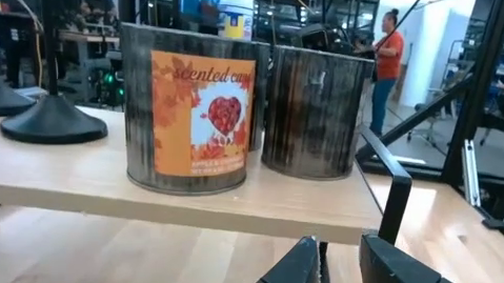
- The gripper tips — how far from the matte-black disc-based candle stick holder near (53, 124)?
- 24.7cm
